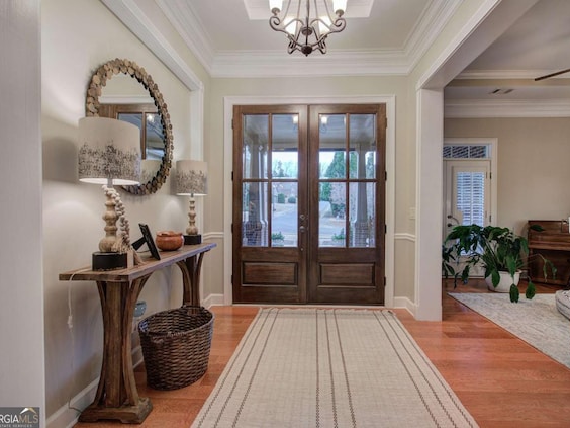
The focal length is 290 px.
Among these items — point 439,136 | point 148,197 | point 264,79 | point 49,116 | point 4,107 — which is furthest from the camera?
point 264,79

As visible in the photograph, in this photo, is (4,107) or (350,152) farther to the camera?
(350,152)

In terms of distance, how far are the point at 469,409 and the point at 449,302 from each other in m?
2.05

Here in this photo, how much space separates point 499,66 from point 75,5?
13.6 feet

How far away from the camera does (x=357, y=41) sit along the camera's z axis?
2.93 metres

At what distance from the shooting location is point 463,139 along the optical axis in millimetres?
4423

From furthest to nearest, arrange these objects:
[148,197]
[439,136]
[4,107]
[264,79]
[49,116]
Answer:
[264,79] > [439,136] > [148,197] > [49,116] > [4,107]

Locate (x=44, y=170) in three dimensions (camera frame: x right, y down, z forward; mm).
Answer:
(-1078, -196, 1383)

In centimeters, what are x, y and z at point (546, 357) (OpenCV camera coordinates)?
(197, 108, 211)

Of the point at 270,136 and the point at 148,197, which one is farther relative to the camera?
the point at 270,136

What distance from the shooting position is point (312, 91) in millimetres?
3255

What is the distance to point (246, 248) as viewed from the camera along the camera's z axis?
3.38 meters

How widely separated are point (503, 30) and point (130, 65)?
2.50 m

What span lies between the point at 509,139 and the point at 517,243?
1843 mm

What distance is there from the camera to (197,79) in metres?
2.93

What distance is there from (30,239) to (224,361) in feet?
5.86

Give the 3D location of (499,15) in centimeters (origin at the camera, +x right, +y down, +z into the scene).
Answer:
(133, -123, 175)

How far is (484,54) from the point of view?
3.14m

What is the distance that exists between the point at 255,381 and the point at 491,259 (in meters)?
3.24

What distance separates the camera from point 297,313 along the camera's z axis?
3085mm

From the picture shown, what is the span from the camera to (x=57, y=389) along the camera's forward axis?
1484 millimetres

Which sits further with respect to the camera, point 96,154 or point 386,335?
point 386,335

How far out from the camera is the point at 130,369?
1.58m
